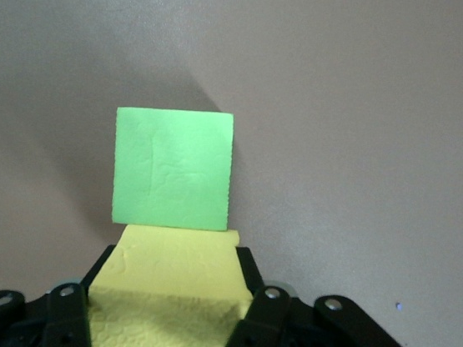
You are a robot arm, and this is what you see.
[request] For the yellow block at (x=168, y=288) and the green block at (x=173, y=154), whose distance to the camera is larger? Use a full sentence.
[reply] Of the yellow block at (x=168, y=288) and the green block at (x=173, y=154), the one sitting further away is the green block.
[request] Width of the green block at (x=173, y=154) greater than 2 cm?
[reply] Yes
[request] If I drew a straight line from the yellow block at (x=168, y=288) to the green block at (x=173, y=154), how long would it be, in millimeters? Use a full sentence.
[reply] Going straight from the yellow block at (x=168, y=288) to the green block at (x=173, y=154) covers 68 mm.
